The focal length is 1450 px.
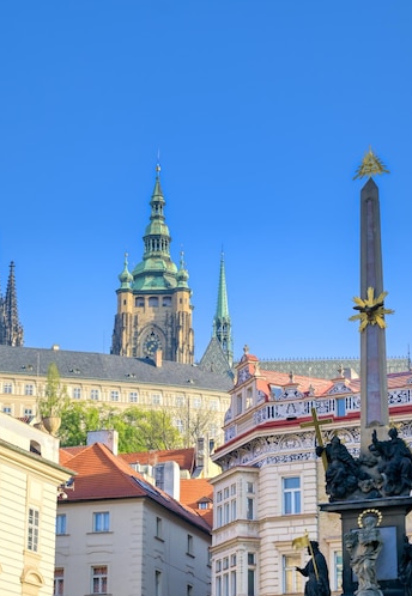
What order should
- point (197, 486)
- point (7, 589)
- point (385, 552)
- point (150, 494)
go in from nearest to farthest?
point (385, 552), point (7, 589), point (150, 494), point (197, 486)

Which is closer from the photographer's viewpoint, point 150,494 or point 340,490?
point 340,490

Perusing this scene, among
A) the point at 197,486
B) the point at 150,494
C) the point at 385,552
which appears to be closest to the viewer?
the point at 385,552

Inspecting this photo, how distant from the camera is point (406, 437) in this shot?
151 feet

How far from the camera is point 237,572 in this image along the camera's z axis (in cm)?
4781

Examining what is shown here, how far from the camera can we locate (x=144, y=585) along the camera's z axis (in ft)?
182

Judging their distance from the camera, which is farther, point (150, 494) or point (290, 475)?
point (150, 494)

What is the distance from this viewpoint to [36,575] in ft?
152

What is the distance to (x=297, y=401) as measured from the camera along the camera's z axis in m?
48.9

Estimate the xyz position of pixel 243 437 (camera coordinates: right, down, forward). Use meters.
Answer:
(1.30, 4.79, 49.90)

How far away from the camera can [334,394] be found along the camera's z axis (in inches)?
1902

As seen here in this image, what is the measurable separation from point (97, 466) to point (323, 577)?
32813 millimetres

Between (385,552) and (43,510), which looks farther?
(43,510)

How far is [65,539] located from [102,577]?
7.21 ft

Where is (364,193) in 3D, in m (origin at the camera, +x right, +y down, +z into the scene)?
(3.49, -2.31, 31.99)

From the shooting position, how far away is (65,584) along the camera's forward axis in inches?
2209

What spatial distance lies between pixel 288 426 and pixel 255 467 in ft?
6.75

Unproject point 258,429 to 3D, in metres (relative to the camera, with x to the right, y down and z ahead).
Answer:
(1.75, 4.41, 48.86)

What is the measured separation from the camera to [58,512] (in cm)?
5712

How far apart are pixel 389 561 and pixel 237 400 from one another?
26.0 metres

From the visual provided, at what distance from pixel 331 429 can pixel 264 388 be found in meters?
4.64

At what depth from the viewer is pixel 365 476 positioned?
27.9 m

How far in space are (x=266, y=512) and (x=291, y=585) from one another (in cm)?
267
